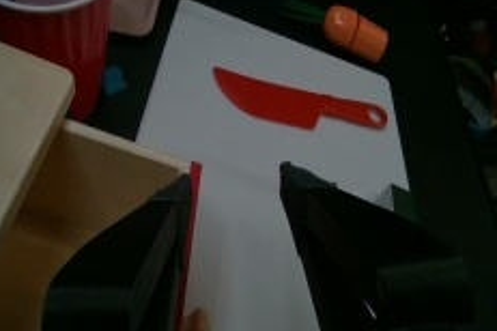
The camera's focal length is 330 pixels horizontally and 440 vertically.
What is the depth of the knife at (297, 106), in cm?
31.0
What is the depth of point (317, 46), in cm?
35.5
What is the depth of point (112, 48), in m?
0.289
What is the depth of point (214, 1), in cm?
35.5
